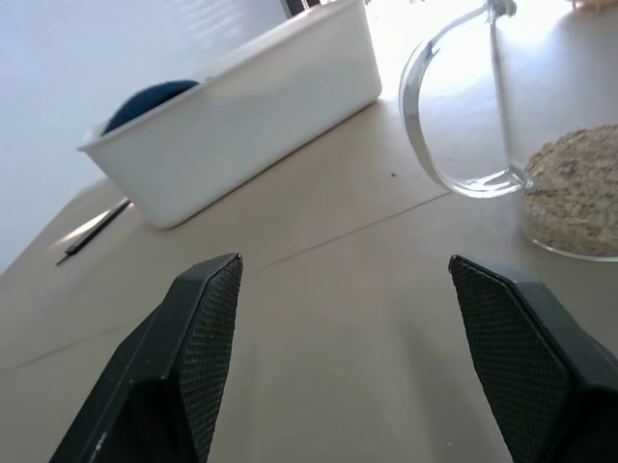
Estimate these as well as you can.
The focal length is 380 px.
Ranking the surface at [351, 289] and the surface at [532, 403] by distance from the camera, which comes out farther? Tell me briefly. The surface at [351, 289], I'd say.
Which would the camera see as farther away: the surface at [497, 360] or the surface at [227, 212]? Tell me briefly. Farther: the surface at [227, 212]
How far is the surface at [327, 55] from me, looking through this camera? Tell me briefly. Around 299 mm.
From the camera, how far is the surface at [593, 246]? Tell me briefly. Roughly 129 mm from the viewpoint.
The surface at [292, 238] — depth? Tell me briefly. Roughly 222 mm from the viewpoint.
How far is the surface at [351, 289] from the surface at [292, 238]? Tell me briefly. Just about 65 mm.
